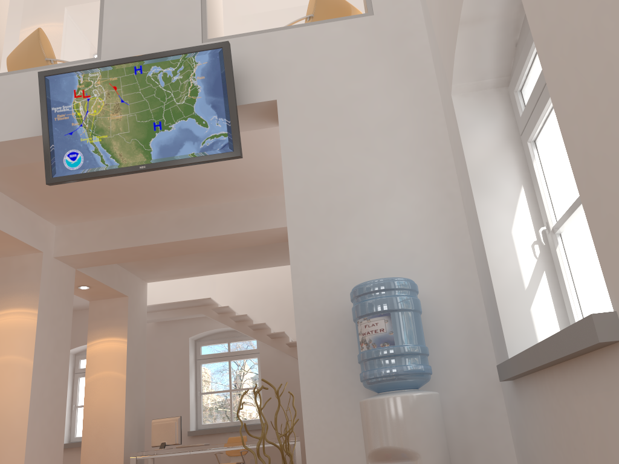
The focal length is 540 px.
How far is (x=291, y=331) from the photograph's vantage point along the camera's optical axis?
9.68m

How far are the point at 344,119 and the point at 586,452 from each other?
2494mm

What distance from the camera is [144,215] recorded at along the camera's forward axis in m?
6.39

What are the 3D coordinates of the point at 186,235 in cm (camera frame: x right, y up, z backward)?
(-143, -4, -623)

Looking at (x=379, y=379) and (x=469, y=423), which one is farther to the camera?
(x=469, y=423)

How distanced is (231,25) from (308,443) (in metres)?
3.05

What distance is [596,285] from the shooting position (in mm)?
2795

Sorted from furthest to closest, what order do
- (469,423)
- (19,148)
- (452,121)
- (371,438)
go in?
(19,148)
(452,121)
(469,423)
(371,438)

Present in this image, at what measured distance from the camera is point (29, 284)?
6.05 m

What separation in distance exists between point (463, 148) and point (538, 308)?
1.00 metres

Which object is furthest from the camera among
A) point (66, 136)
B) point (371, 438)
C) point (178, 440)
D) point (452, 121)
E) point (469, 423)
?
point (178, 440)

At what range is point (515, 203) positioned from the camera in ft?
9.84

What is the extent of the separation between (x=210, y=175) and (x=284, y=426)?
17.3ft

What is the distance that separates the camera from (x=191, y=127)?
366 centimetres

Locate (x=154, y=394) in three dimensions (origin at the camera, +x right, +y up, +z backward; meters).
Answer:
(-2.78, -2.92, -9.60)

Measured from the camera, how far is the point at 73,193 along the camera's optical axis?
5740 mm

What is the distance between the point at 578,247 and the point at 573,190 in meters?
0.34

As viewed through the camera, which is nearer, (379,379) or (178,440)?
(379,379)

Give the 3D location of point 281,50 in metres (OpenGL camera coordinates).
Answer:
(-0.20, 1.34, -3.94)

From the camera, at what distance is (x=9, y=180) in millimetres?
5356

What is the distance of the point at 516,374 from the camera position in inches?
93.3

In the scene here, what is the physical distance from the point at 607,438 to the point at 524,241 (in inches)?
55.8

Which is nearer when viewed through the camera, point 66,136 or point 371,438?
point 371,438
